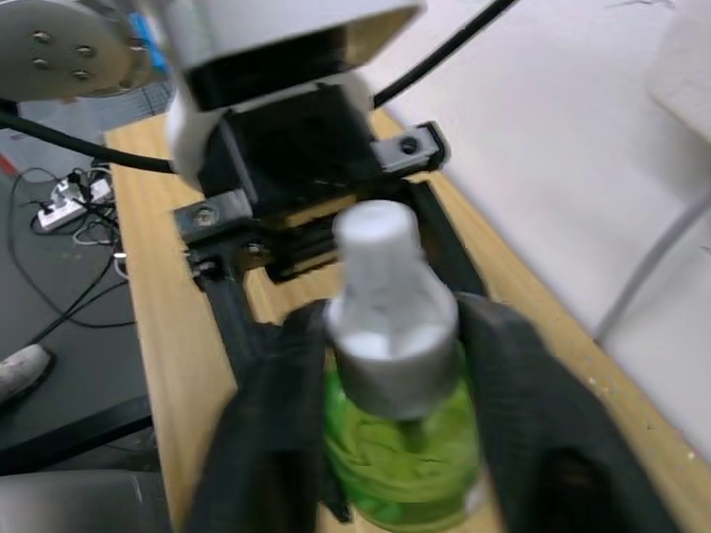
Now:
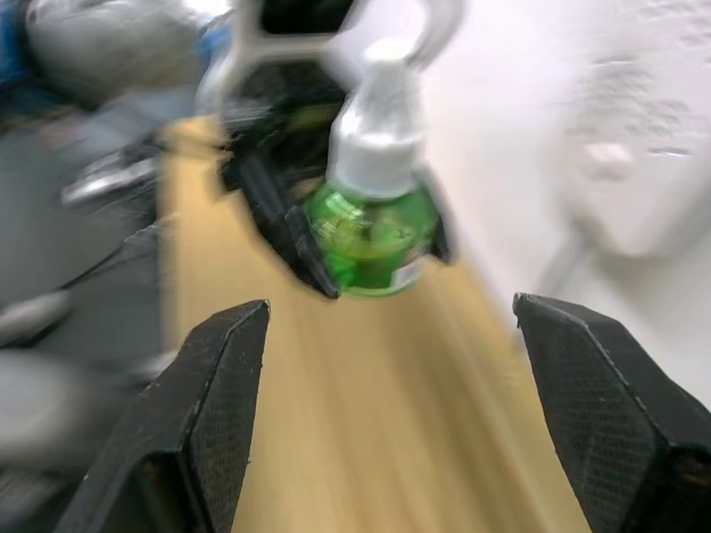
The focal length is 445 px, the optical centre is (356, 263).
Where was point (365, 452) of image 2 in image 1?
hidden
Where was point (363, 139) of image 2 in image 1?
moved
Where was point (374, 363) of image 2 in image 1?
hidden
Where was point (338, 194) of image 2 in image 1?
moved
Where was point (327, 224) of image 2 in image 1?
moved
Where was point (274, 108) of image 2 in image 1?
moved
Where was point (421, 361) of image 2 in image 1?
hidden
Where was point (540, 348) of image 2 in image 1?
on the gripper
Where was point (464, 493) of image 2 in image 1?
out of view
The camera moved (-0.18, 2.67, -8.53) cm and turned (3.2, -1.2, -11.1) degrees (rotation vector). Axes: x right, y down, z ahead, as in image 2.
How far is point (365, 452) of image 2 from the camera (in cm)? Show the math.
Match in image 1: hidden, so can't triangulate
Estimated depth ≈ 34.8 cm
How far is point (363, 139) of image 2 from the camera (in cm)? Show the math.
Match in image 1: it moved, so can't triangulate
Estimated depth ≈ 13.6 cm
